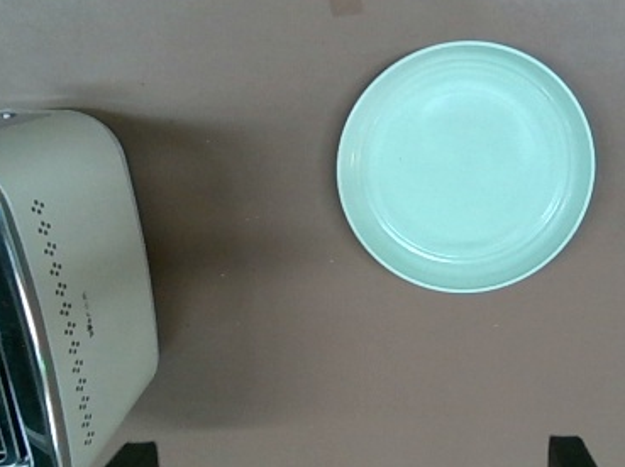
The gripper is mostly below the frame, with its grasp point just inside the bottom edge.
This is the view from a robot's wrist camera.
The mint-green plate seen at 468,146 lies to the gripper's right.
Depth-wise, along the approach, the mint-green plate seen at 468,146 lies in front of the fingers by 36.2 centimeters.
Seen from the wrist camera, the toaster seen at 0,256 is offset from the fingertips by 21.0 centimeters to the left.
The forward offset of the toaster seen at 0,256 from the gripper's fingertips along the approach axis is 19.7 centimeters.
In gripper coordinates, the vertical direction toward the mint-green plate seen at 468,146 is up.
